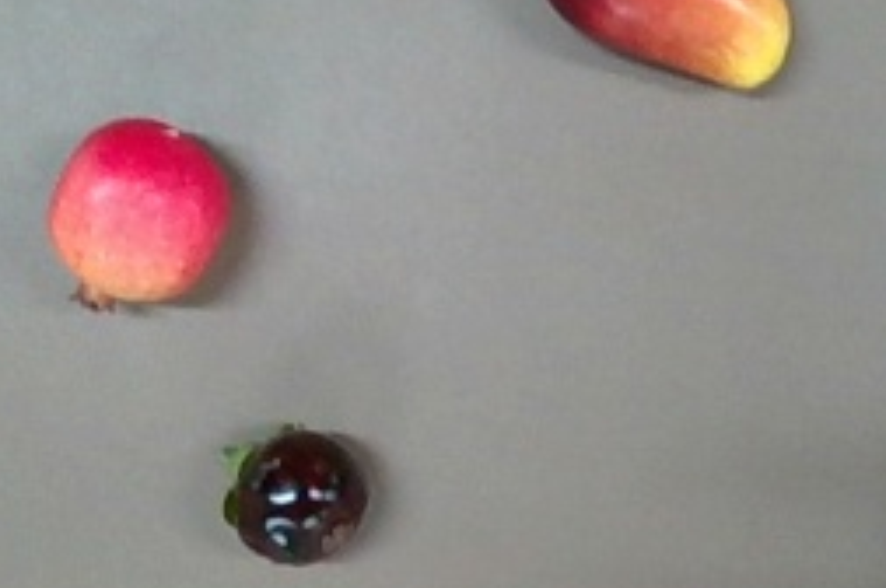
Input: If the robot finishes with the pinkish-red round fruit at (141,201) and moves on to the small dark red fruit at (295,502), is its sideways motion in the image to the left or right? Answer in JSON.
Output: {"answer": "right"}
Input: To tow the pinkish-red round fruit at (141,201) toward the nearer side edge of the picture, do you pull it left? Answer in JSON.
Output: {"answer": "yes"}
